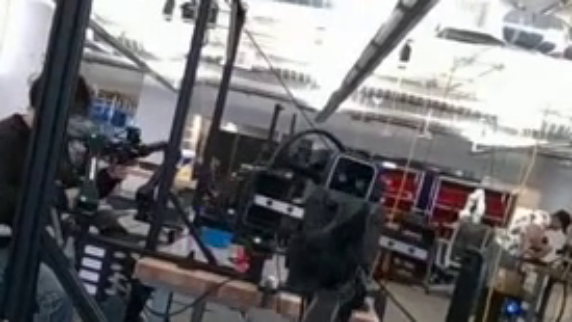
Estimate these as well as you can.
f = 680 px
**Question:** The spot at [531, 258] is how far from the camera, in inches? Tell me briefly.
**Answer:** In camera coordinates, the spot at [531, 258] has a depth of 211.4 inches.

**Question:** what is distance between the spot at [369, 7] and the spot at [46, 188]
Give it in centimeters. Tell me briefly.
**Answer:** Straight-line distance, the spot at [369, 7] to the spot at [46, 188]: 465.9 centimeters.

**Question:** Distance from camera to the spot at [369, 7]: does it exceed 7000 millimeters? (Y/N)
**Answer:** N

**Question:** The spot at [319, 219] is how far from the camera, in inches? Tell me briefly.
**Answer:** The camera sees the spot at [319, 219] at a depth of 25.8 inches.

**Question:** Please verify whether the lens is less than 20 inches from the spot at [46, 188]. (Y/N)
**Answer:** N

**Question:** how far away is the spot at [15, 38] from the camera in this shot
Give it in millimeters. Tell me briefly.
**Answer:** The camera is separated from the spot at [15, 38] by 4951 millimeters.

